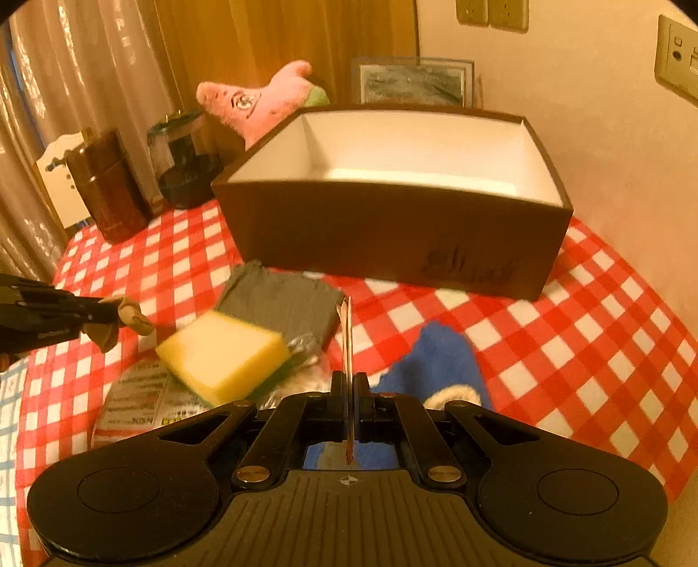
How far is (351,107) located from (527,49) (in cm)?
29.5

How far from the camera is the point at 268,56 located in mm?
472

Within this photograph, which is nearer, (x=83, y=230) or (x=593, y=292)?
(x=593, y=292)

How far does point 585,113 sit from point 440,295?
1.090 ft

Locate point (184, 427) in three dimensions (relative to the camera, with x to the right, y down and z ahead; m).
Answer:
(-0.042, 0.032, 0.071)

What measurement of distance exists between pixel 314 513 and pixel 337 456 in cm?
19.6

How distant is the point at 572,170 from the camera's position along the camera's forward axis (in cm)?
36.3

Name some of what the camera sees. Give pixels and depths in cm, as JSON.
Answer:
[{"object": "blue plush toy", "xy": [441, 358], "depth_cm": 26.3}, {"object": "yellow sponge", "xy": [223, 356], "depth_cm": 22.6}, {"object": "pink plush star", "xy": [258, 105], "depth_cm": 45.8}, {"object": "brown box", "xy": [393, 231], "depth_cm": 28.6}, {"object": "printed paper packet", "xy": [135, 401], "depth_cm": 24.9}, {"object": "grey folded cloth", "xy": [284, 301], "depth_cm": 32.5}]

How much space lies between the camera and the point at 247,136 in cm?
49.2

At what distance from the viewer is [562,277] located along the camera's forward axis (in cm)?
31.6

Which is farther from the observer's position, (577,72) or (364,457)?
(577,72)

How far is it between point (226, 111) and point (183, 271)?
0.979 feet

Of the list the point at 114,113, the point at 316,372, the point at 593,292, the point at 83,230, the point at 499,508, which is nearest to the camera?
the point at 499,508

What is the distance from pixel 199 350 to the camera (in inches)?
9.37

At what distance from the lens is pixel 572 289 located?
11.93 inches

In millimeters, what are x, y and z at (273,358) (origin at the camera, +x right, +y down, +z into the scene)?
(-55, 42, 234)

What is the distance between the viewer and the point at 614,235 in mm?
328

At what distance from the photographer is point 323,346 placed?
296mm
